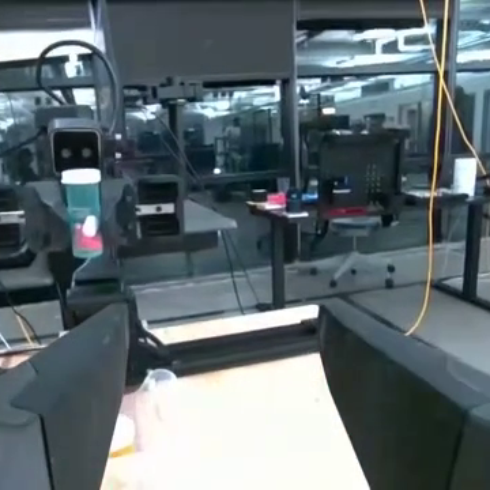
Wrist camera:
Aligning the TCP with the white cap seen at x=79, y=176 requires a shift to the left.
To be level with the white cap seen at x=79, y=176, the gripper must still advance 26.1 centimeters.
